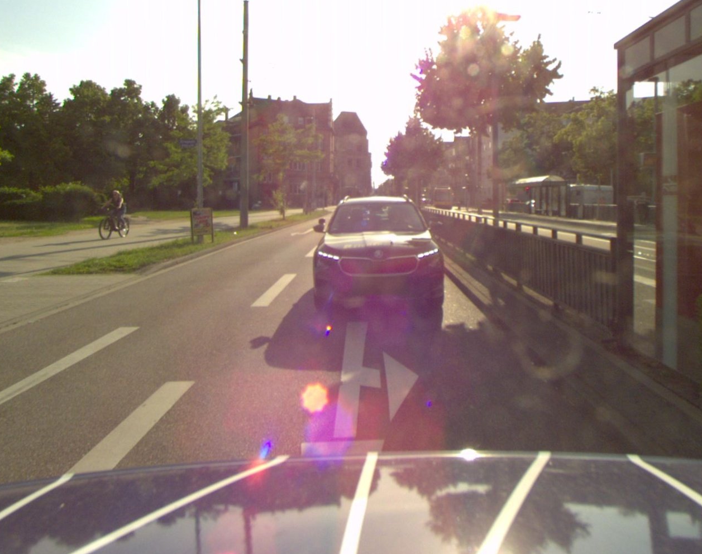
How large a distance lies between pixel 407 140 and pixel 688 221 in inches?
1028

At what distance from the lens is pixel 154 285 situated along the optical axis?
10315mm

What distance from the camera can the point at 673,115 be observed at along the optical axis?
10.5 feet

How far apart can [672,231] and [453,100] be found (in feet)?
26.6

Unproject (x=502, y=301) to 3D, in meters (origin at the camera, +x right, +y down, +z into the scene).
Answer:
(2.16, 0.32, 7.22)

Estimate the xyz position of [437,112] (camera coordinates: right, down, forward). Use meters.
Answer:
(2.00, -3.80, 11.25)

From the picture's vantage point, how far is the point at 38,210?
30.1 m

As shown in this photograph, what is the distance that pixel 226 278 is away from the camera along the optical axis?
1085 centimetres

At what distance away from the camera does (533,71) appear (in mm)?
10383

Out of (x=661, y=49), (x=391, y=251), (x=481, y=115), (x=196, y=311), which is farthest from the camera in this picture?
(x=481, y=115)

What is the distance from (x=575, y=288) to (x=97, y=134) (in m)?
53.8

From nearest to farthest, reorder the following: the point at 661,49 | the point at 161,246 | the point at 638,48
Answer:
the point at 661,49, the point at 638,48, the point at 161,246

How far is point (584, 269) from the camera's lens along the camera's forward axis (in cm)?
482

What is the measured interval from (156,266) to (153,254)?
7.11 ft

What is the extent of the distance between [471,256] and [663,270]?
7.10m

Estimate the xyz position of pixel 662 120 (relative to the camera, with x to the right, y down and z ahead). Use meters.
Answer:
(2.19, -1.10, 3.34)

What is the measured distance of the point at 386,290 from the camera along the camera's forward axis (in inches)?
244

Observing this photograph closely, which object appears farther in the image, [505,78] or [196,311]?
[505,78]

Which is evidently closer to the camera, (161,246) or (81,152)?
(161,246)

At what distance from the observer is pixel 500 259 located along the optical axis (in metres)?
8.10

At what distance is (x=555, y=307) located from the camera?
5.76 meters

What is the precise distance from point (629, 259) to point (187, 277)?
9.15 m

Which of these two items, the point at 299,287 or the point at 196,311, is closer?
the point at 196,311
